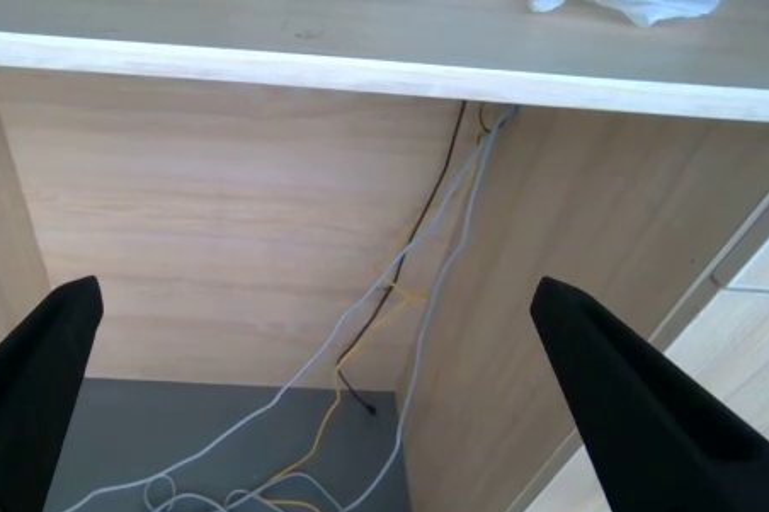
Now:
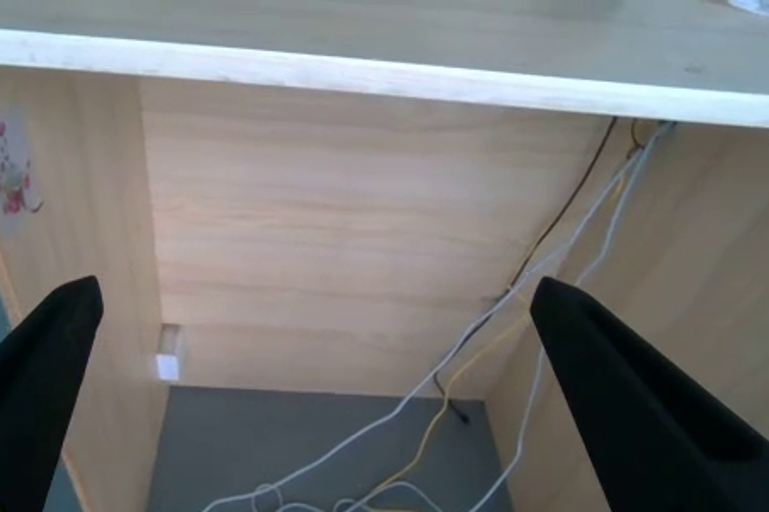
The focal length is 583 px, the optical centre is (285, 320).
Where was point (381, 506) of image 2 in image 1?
[274, 496]
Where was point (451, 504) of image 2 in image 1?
[343, 494]
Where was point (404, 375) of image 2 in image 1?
[309, 366]
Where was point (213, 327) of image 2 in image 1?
[110, 317]
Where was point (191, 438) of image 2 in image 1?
[93, 427]
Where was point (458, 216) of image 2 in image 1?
[330, 205]
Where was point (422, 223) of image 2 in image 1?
[296, 212]
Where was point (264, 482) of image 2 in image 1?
[160, 471]
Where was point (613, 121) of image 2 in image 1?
[463, 106]
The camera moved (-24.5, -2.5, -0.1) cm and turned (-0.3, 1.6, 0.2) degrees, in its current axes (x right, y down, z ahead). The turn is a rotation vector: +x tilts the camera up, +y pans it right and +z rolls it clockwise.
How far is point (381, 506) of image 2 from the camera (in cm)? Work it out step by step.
Same point in image 1: (274, 496)
Lens distortion: small
Corrected for the turn = (274, 496) rotated by (0.3, -1.6, -0.2) degrees = (258, 493)
Shift in x = 258 - 381 = -123 px
Pixels from centre = 258 - 285 = -27 px
Depth = (focal length × move right - pixels from centre × move ahead) / shift = (583 × (-24.5) - (-27) × (-0.1)) / (-123) = (-14283.5 - 2.7) / (-123) = -14286.2 / (-123) = 116.1 cm
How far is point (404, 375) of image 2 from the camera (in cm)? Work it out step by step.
Same point in image 1: (309, 366)
Lens distortion: small
Corrected for the turn = (309, 366) rotated by (0.3, -1.6, -0.2) degrees = (293, 363)
Shift in x = 293 - 404 = -111 px
Pixels from centre = 293 - 285 = 8 px
Depth = (focal length × move right - pixels from centre × move ahead) / shift = (583 × (-24.5) - 8 × (-0.1)) / (-111) = (-14283.5 - (-0.8)) / (-111) = -14282.7 / (-111) = 128.7 cm
